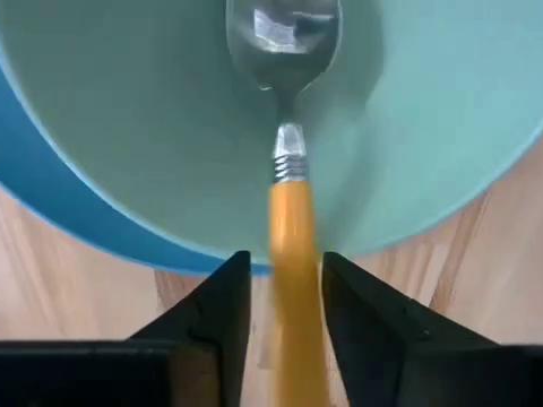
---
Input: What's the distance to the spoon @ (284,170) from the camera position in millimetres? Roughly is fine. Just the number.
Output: 116
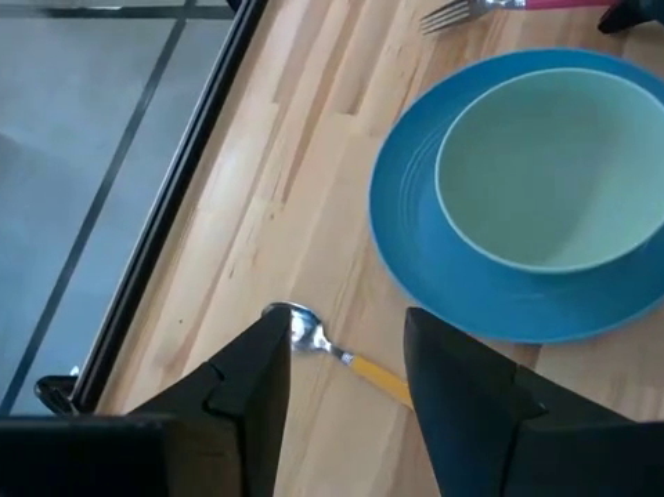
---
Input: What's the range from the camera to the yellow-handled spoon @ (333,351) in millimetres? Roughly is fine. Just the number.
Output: 405
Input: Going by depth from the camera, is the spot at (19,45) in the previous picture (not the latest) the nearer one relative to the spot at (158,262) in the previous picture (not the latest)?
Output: yes
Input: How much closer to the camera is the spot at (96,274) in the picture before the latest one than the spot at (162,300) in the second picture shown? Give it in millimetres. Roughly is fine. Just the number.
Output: 278
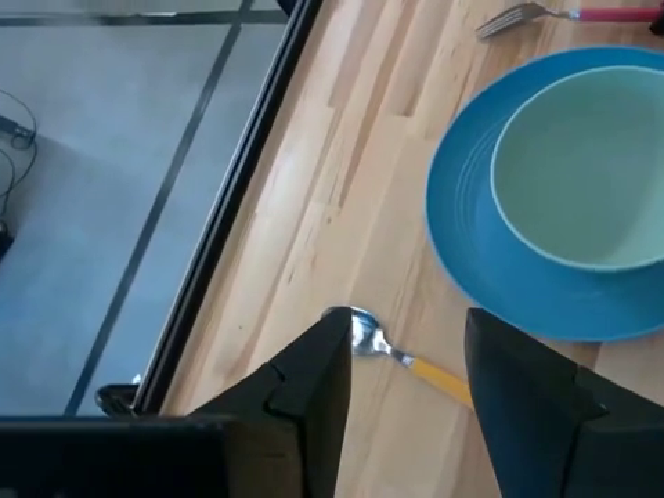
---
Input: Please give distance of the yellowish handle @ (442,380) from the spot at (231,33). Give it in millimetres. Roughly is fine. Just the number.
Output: 2273
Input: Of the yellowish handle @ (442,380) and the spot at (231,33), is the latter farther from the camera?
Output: yes
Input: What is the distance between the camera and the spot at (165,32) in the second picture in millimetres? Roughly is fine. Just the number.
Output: 2175
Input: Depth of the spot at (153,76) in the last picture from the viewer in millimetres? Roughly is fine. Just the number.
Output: 2462
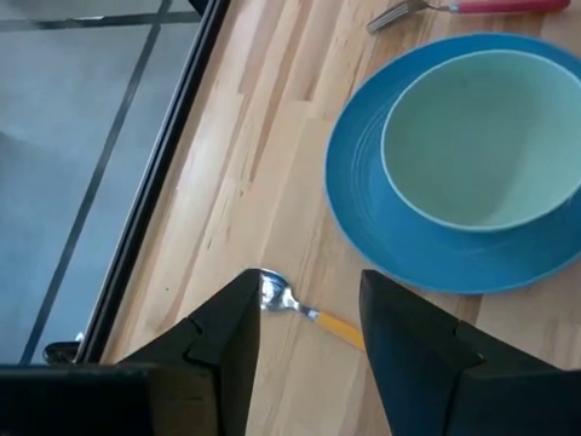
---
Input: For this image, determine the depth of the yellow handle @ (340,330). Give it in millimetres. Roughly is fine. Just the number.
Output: 379
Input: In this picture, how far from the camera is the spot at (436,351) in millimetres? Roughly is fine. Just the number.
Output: 65
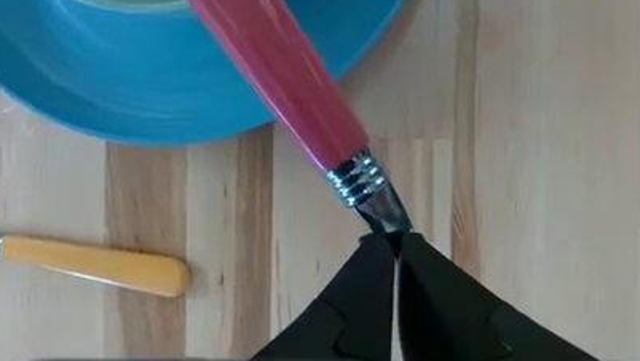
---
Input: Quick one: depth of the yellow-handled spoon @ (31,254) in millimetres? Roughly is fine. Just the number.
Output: 275
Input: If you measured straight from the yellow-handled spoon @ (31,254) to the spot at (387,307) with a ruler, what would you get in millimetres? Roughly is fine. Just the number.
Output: 257
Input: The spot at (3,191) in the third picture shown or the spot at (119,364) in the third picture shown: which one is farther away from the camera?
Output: spot at (3,191) in the third picture shown
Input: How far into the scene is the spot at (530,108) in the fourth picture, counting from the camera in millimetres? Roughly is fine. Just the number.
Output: 331
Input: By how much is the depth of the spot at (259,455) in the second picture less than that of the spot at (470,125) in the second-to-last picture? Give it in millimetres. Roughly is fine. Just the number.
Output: 285
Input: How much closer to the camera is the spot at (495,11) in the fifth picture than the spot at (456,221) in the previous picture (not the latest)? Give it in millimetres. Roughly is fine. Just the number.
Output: 74
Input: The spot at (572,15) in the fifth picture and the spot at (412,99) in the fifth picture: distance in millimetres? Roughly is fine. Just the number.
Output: 85
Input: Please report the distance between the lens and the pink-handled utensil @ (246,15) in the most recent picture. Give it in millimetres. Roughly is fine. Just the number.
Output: 81
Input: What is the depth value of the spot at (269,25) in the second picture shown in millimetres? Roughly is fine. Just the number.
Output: 571
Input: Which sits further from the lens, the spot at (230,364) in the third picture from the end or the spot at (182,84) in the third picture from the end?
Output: spot at (182,84) in the third picture from the end
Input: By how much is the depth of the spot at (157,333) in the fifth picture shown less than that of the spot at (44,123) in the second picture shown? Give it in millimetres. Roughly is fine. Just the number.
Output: 2088
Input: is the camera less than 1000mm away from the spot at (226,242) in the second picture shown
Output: yes
